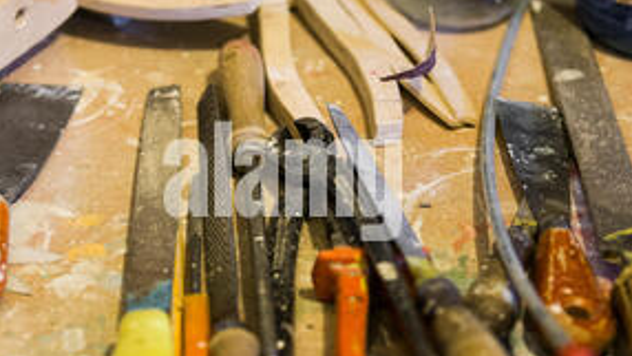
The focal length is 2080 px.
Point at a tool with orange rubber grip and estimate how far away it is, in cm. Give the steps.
Position in the image: (553, 222)
Edge pixels: (522, 102), (595, 352)
Apparent size = √((595 - 522)² + (352 - 102)²) = 260 px
True size ≈ 15.3 cm
Depth = focal length · true size / apparent size = 2080 · 15.3 / 260 = 122.4 cm
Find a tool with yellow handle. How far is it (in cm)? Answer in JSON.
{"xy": [144, 308], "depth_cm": 117.7}
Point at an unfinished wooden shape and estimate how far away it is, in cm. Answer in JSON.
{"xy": [403, 38], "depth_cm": 144.3}
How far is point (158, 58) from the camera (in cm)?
146.1
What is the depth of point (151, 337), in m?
1.135
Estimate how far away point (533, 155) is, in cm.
132.0
